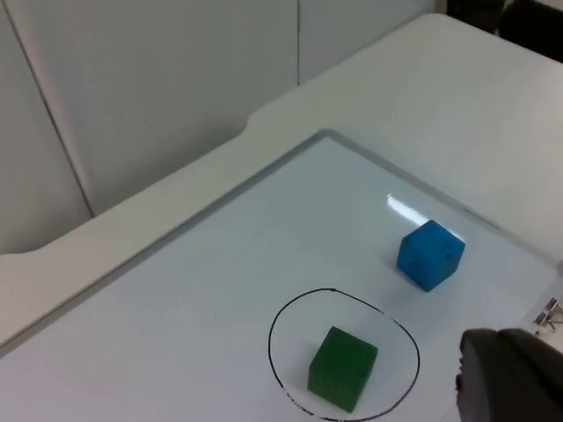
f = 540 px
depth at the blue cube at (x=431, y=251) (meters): 0.586
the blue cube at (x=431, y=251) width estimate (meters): 0.070
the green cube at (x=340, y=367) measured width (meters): 0.051
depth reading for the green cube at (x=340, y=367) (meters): 0.495
